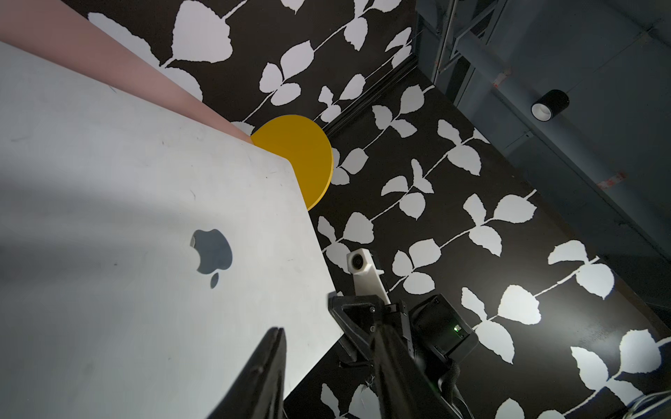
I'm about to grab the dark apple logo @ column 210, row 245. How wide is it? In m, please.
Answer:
Somewhere near 0.025 m.
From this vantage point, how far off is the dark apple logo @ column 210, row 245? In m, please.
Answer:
That's 0.186 m.
